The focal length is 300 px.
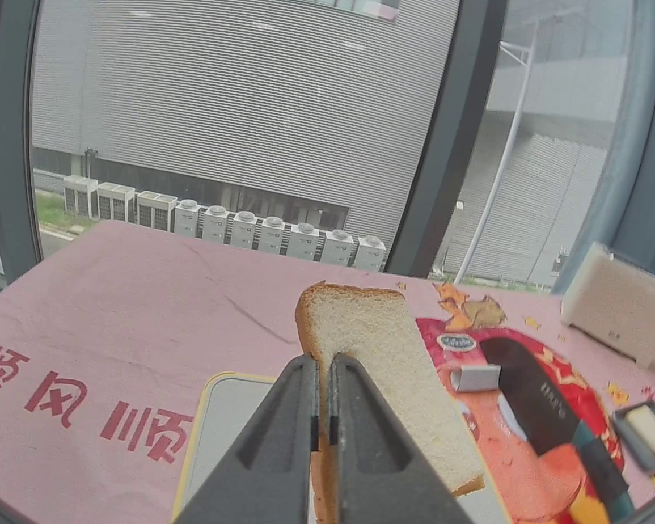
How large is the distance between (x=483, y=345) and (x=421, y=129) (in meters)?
0.638

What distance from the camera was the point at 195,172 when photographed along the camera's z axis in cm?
80.9

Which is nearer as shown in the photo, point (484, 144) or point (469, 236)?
point (484, 144)

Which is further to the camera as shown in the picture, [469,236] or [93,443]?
[469,236]

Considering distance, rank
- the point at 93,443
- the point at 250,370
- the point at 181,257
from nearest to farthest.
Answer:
the point at 93,443 → the point at 250,370 → the point at 181,257

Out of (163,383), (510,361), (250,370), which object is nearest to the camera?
(163,383)

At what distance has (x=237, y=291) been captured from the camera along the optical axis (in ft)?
1.299

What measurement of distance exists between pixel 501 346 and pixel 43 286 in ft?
1.860

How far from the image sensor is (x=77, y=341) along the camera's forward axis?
0.243 m

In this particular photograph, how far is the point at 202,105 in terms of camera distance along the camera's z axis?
2.340 ft

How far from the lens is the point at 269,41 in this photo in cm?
63.9

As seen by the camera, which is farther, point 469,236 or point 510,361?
point 469,236

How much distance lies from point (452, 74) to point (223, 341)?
84.8 cm

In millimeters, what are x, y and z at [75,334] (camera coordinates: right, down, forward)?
(-255, 85, 249)

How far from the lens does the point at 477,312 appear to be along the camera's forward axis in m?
0.503

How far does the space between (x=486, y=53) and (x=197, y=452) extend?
0.928 metres

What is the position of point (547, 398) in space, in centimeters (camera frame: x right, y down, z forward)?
(23.0, 15.2, 26.7)

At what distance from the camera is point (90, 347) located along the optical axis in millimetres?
244

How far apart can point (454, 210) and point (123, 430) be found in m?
0.911

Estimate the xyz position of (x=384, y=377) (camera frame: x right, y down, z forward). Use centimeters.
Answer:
(1.7, 3.5, 8.9)

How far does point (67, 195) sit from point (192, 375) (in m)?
1.027

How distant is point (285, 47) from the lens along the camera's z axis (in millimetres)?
649

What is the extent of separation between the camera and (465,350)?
0.401 metres
